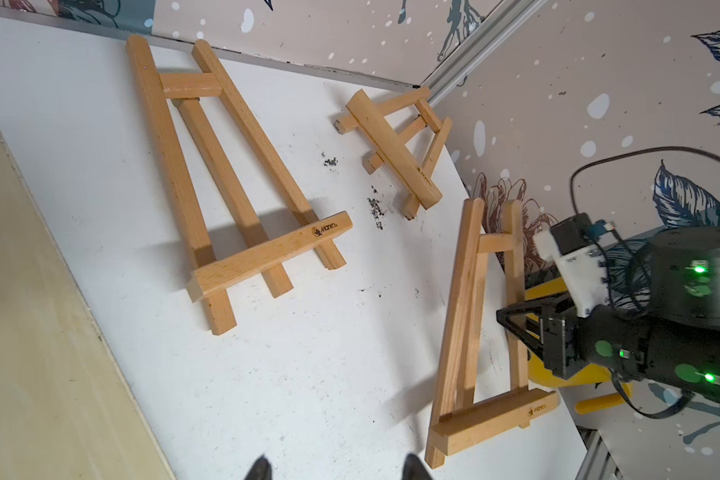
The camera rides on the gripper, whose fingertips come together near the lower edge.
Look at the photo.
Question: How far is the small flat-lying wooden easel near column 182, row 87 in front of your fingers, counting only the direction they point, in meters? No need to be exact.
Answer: About 0.33 metres

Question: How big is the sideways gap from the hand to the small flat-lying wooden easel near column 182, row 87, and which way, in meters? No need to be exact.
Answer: 0.15 metres to the left

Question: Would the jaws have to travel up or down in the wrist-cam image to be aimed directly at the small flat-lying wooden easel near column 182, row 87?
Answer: Up

